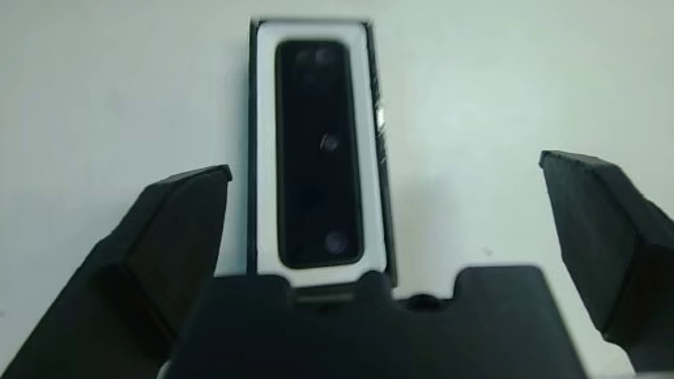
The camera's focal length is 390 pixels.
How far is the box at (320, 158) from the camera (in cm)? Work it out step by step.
True span: about 4.8 cm
Edges: (248, 158), (385, 158)
Span in pixels = 385 - 248 = 137 px
Depth = focal length * true span / span in pixels = 390 * 4.8 / 137 = 13.7 cm
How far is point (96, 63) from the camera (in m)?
0.156
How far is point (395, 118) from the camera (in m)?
0.169
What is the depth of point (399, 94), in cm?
17.2
